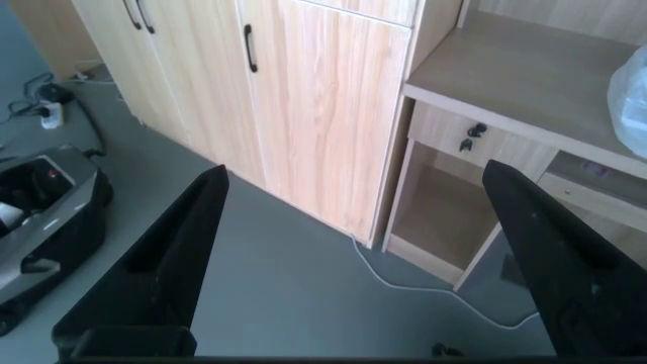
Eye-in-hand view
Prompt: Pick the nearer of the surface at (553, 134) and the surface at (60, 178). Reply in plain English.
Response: Comparing the surface at (553, 134) and the surface at (60, 178), the smaller distance from the camera belongs to the surface at (553, 134).

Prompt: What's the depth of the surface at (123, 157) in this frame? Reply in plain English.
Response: The depth of the surface at (123, 157) is 1.392 metres.

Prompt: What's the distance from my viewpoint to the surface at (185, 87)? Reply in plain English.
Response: The surface at (185, 87) lies at roughly 1.073 metres from the camera.

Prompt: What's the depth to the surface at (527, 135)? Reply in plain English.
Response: The range from the camera to the surface at (527, 135) is 0.590 metres.

